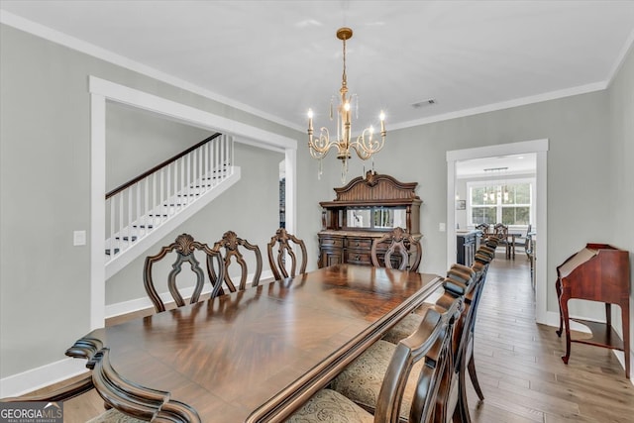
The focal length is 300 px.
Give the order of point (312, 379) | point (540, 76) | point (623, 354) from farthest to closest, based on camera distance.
1. point (540, 76)
2. point (623, 354)
3. point (312, 379)

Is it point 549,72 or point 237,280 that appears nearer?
point 549,72

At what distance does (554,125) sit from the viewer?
3.54 metres

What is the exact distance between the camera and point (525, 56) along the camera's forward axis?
273 centimetres

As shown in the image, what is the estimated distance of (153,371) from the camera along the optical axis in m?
1.05

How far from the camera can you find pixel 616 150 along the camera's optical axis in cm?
294

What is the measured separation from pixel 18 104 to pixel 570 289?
4734 mm

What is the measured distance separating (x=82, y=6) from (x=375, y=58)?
2255 mm

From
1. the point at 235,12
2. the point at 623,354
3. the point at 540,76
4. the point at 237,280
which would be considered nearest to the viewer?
the point at 235,12

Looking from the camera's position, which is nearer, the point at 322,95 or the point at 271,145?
the point at 322,95

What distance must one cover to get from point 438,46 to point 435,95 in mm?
1121

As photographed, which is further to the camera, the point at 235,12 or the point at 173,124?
the point at 173,124

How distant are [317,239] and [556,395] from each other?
3602 millimetres

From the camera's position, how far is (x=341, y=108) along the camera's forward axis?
230cm

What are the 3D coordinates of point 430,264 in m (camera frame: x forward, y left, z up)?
(4.41, -1.65, -0.76)

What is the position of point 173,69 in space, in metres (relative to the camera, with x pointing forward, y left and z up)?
(3.01, 1.42, 1.41)

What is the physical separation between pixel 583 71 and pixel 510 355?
9.38 feet

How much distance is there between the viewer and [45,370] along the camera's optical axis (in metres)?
2.34

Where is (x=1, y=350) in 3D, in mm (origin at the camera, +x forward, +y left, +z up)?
(2160, 2249, -989)

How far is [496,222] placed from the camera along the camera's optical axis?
10000 mm

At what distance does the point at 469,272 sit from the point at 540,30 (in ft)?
8.26

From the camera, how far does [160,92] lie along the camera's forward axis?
308cm

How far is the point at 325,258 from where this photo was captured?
5.04 metres
